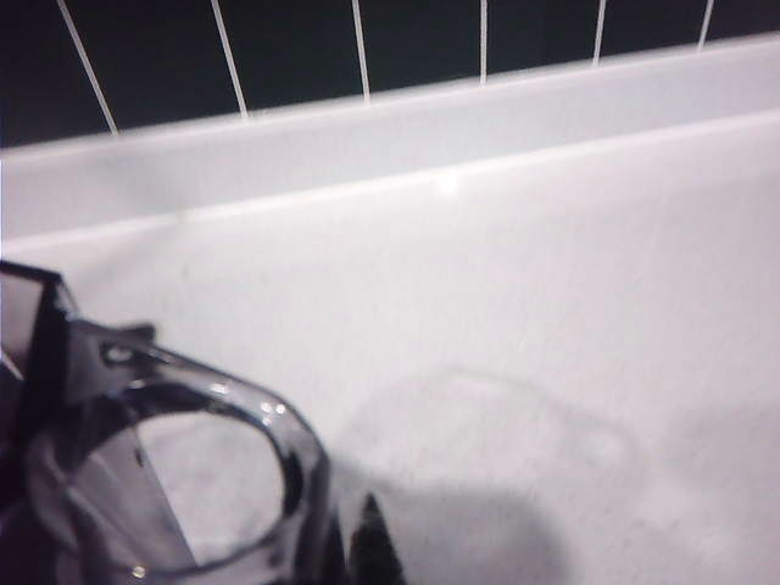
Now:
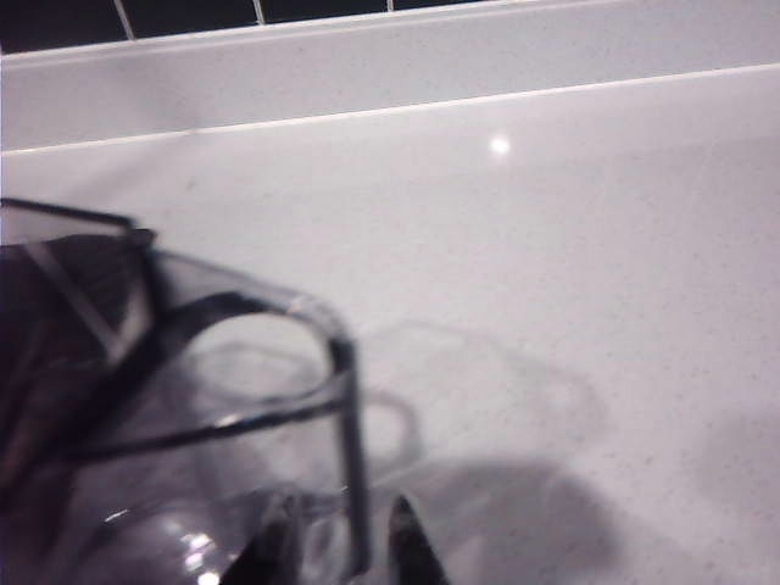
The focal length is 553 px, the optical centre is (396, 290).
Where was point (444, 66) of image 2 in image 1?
[421, 141]
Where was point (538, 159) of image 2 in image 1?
[519, 223]
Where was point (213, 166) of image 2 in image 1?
[205, 250]
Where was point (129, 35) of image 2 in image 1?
[115, 133]
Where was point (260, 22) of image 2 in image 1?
[243, 116]
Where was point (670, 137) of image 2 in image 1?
[639, 194]
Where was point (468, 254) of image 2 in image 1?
[466, 321]
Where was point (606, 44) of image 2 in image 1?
[569, 112]
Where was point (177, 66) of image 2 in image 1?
[165, 157]
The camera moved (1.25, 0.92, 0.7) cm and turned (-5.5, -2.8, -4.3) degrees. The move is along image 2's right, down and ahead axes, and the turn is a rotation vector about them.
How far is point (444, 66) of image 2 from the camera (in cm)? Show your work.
In image 1: (421, 141)
Lens distortion: small
Without the rotation = (421, 141) rotated by (5.5, 2.8, 4.3) degrees = (463, 85)
Shift in x = 463 − 444 = 19 px
Pixels from centre = 463 − 396 = 67 px
Depth = (focal length × move right − pixels from centre × move ahead) ÷ shift = (553 × 1.25 − 67 × 0.7) ÷ 19 = (691.25 − 46.9) ÷ 19 = 644.35 ÷ 19 = 33.9 cm
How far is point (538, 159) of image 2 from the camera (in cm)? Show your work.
In image 1: (519, 223)
Lens distortion: small
Without the rotation = (519, 223) rotated by (5.5, 2.8, 4.3) degrees = (557, 178)
Shift in x = 557 − 538 = 19 px
Pixels from centre = 557 − 396 = 161 px
Depth = (focal length × move right − pixels from centre × move ahead) ÷ shift = (553 × 1.25 − 161 × 0.7) ÷ 19 = (691.25 − 112.7) ÷ 19 = 578.55 ÷ 19 = 30.4 cm
